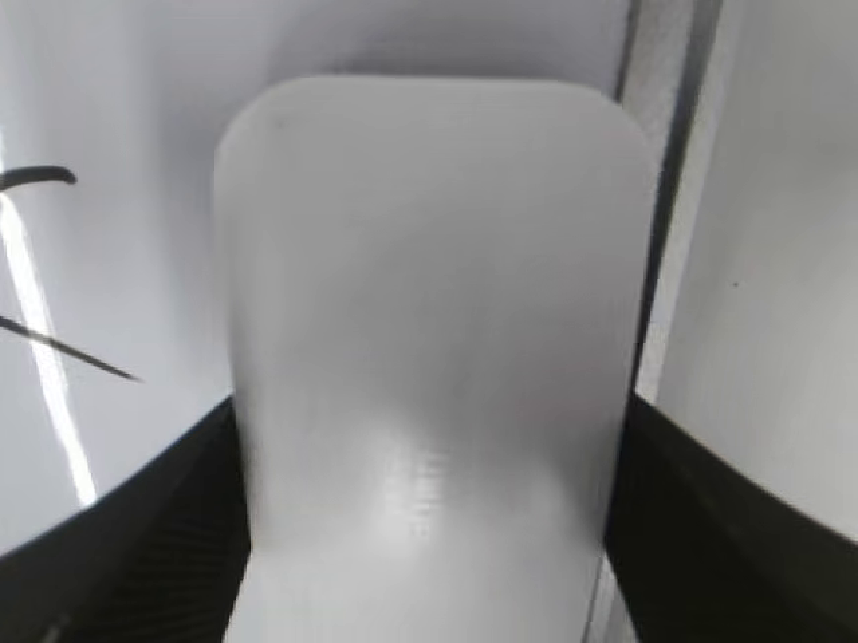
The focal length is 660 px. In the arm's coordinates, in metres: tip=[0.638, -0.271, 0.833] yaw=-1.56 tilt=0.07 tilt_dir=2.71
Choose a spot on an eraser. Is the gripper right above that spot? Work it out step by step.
Eraser: at (429, 308)
Where the gripper would land: (425, 435)
Error right in the picture ≈ 0.000 m
Error up in the picture ≈ 0.035 m
Picture right, in the arm's axes = (cos(yaw), sin(yaw)) = (cos(-1.56), sin(-1.56)) = (0.011, -1.000)
Picture up, in the arm's axes = (-sin(yaw), cos(yaw)) = (1.000, 0.011)
Move = error right * picture right + error up * picture up = 0.000 * (0.011, -1.000) + 0.035 * (1.000, 0.011) = (0.035, 0.000) m
New position = tip + move = (0.638, -0.271) + (0.035, 0.000) = (0.673, -0.271) m
Distance to move = sqrt(0.035^2 + 0.000^2) = 0.035 m
Lined up (within 0.02 m)? 0.035 >= 0.02, so no
